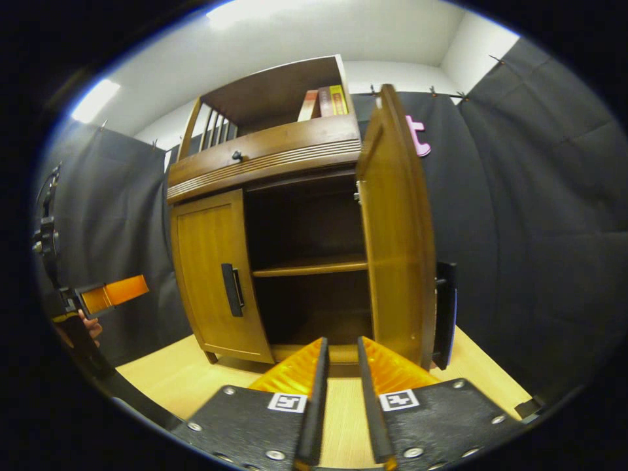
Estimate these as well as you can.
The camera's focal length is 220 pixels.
[request] For this image, determine the depth of the surface at 335,162. (in metres) Number only.
[reply] 0.43
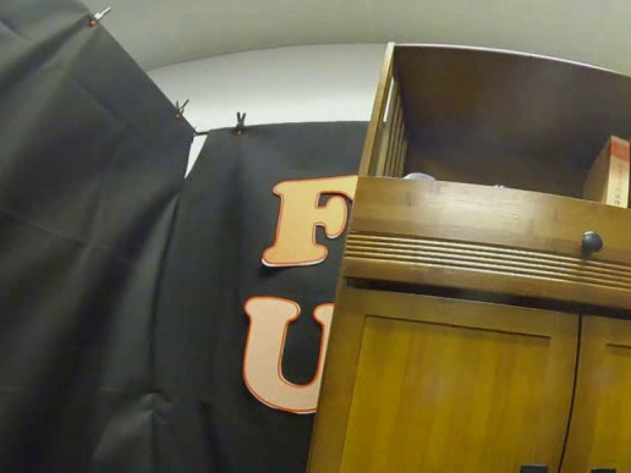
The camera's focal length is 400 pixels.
[request] For this image, determine the depth of the surface at 388,307. (in metres) Number only.
[reply] 0.45
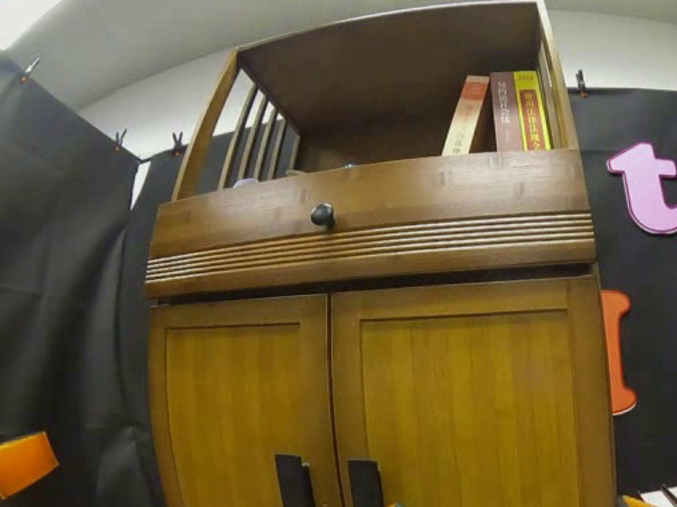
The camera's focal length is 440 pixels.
[request] For this image, determine the depth of the surface at 211,59. (in metres) Number only.
[reply] 2.21
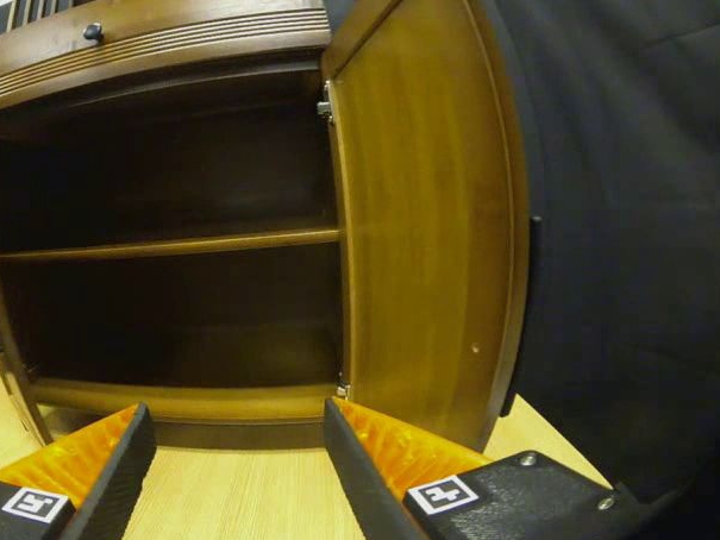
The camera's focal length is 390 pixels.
[request] For this image, determine the depth of the surface at 64,92. (in metres) Number only.
[reply] 0.33
